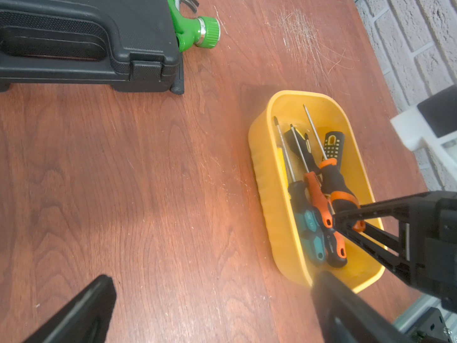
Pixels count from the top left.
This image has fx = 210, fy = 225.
Input: sideways offset the small orange-and-black rubber-handled screwdriver at (333, 251) vs gripper
I need it in millimeters. A rough figure will do.
Output: Right: 165 mm.
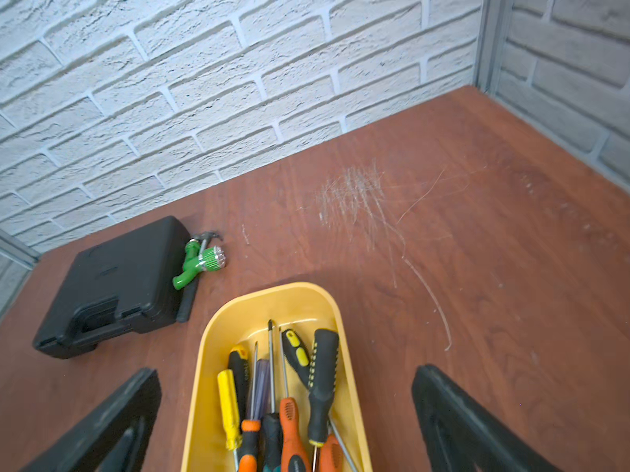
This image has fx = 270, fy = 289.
Input: sideways offset the orange-and-grey screwdriver at (294, 453) vs gripper
I need it in millimeters. A rough figure will do.
Output: Right: 5 mm.
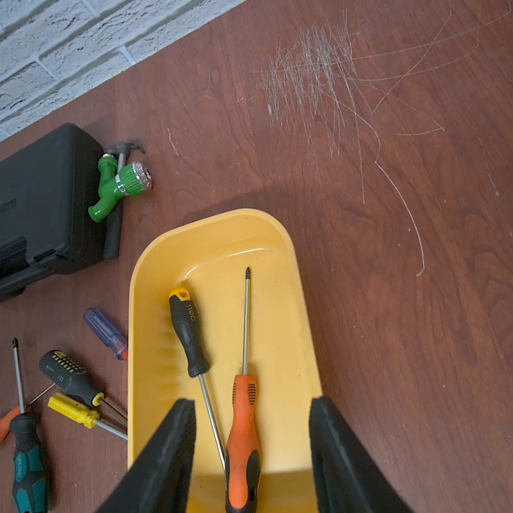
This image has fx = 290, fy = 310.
Input: sideways offset the yellow-capped screwdriver at (64, 405) vs gripper
I need it in millimeters. A rough figure will do.
Output: Left: 220 mm.
